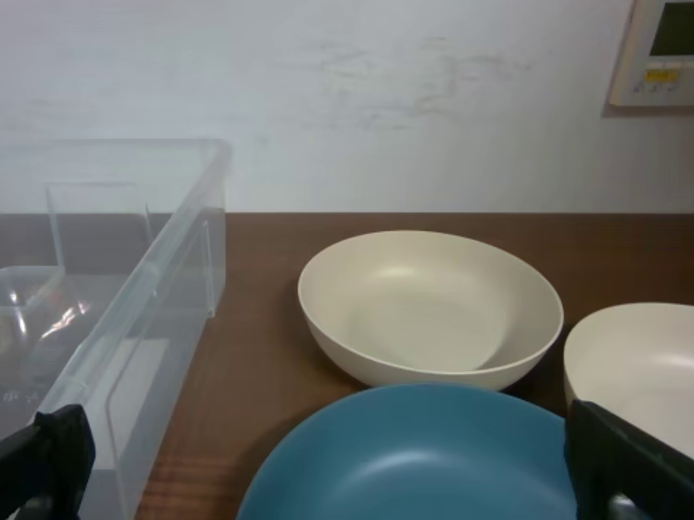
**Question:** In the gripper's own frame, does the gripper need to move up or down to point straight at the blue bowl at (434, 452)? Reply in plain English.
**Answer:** In the gripper frame, pointing straight at the blue bowl at (434, 452) requires the gripper to move down.

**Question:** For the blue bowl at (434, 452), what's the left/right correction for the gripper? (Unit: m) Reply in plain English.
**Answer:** Relative to the jaws, the side-to-side position of the blue bowl at (434, 452) is 0.07 m to the right.

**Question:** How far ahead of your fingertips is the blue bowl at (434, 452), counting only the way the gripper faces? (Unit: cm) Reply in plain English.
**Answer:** Moving straight along its axis, the tool tip reaches the level of the blue bowl at (434, 452) after 13 cm.

